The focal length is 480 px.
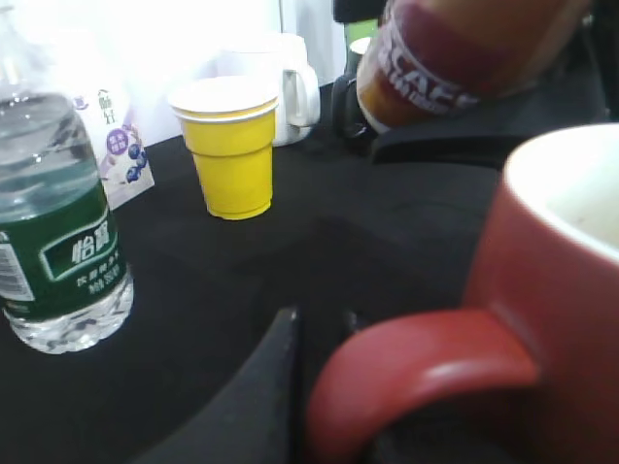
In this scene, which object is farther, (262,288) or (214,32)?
(214,32)

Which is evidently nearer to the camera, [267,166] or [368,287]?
[368,287]

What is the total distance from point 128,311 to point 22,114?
0.110 m

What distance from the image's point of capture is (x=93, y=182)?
8.42 inches

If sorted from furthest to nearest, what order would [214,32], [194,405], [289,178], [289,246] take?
1. [214,32]
2. [289,178]
3. [289,246]
4. [194,405]

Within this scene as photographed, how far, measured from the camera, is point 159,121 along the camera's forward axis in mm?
462

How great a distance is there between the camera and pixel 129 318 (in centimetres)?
25.0

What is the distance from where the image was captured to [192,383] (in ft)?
0.698

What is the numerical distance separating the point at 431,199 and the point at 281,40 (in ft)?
0.788

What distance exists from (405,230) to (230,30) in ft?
1.017

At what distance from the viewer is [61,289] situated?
213 millimetres

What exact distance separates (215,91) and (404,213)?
152 mm

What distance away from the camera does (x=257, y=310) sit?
0.823ft

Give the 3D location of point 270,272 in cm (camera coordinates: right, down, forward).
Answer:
(-2.3, 2.3, 27.7)

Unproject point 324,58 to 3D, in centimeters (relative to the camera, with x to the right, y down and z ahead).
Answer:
(1.8, -22.0, 60.0)

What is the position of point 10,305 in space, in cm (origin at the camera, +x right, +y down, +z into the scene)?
(-13.3, 3.2, 21.5)

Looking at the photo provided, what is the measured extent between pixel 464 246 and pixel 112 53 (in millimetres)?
333

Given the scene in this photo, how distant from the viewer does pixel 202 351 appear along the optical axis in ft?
0.749

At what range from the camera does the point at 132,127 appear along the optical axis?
35.1 cm

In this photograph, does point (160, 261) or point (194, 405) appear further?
point (160, 261)

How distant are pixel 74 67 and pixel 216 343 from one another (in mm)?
206

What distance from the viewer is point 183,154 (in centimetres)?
43.4

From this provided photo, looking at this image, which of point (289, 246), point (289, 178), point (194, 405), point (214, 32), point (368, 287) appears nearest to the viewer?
point (194, 405)
